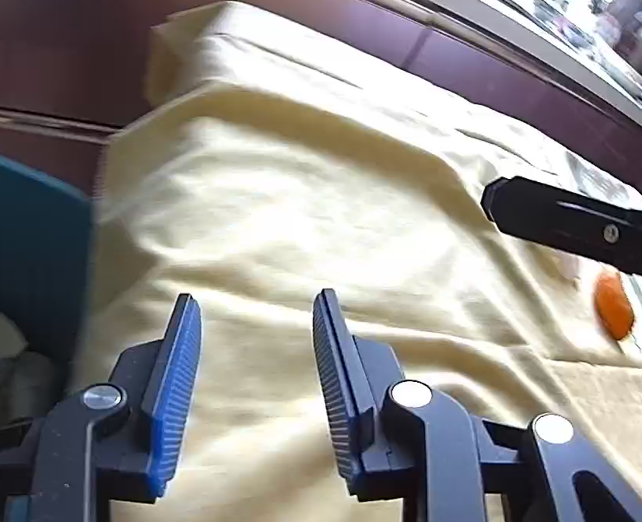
Looking at the orange peel at <614, 308> and the yellow-clothed table at <291, 187>, what sits nearer the lens is the yellow-clothed table.
Measured from the camera, the closer of the spot at <62, 261> and the spot at <247, 209> is the spot at <247, 209>.
In this image, the depth of the spot at <47, 311> is roughly 273mm.
